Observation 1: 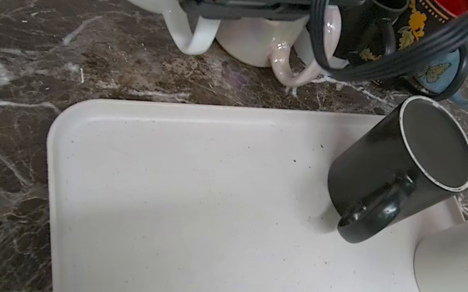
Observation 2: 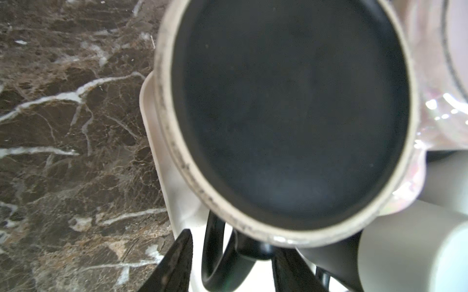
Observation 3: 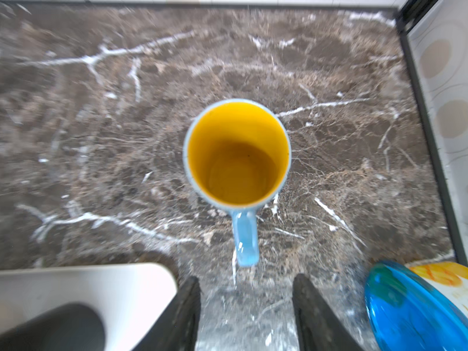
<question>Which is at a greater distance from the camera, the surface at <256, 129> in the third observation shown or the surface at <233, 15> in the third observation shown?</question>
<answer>the surface at <233, 15> in the third observation shown</answer>
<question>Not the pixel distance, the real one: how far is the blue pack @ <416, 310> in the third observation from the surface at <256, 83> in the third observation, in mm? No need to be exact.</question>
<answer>about 307 mm</answer>
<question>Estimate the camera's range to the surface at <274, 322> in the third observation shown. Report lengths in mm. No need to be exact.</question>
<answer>about 228 mm</answer>
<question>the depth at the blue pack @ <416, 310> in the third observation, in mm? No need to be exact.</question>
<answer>about 168 mm</answer>
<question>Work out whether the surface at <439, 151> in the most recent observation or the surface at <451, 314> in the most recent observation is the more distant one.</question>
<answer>the surface at <439, 151> in the most recent observation</answer>
